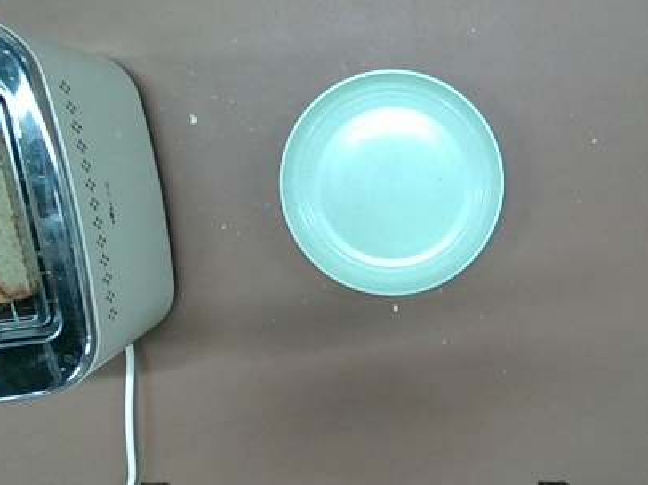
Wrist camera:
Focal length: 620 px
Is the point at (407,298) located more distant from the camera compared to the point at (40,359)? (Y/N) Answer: Y
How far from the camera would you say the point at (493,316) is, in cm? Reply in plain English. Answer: Looks like 58 centimeters.
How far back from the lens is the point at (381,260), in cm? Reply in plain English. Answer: Somewhere near 57 centimeters.
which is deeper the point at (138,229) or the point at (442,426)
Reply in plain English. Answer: That would be the point at (442,426).
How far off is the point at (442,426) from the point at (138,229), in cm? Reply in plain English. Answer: That's roughly 34 centimeters.
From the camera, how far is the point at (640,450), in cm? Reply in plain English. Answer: That's 59 centimeters.
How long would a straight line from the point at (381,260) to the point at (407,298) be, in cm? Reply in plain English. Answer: approx 5 centimeters
